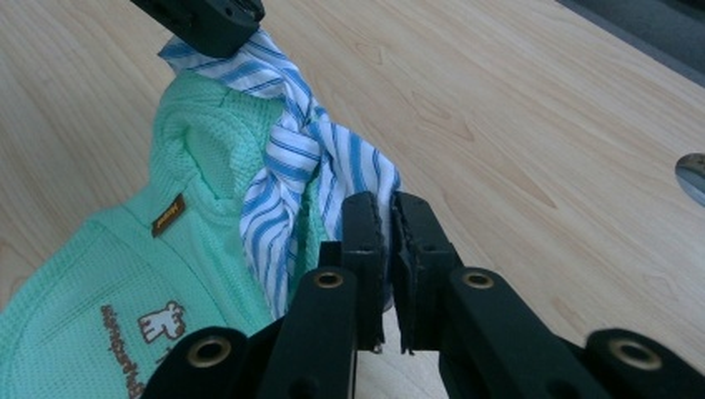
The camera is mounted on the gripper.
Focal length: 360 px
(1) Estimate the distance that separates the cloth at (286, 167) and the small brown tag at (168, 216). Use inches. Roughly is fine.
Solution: 6
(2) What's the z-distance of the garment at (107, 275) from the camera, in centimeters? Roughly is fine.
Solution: 21
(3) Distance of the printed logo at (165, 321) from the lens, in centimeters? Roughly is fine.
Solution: 20
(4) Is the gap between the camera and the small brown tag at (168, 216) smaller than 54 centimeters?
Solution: yep
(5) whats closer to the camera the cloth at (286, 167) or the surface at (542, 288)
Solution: cloth at (286, 167)
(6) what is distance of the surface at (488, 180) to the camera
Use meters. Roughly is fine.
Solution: 0.25
